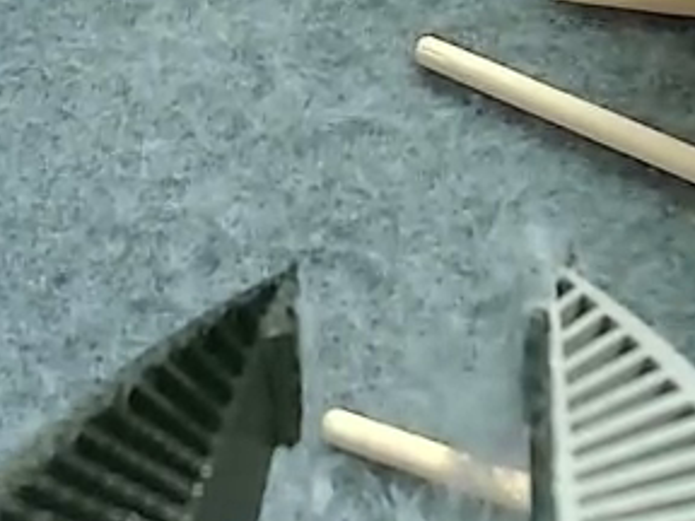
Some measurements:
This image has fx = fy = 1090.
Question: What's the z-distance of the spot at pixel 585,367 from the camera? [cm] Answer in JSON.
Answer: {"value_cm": 11.2}

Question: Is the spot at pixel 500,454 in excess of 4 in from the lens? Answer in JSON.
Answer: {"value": true}

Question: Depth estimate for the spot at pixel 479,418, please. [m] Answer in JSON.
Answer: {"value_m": 0.177}

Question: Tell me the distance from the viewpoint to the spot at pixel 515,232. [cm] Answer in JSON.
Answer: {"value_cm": 18.6}

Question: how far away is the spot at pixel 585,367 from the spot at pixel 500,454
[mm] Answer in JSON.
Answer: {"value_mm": 65}

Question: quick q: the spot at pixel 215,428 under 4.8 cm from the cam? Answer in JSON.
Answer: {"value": false}

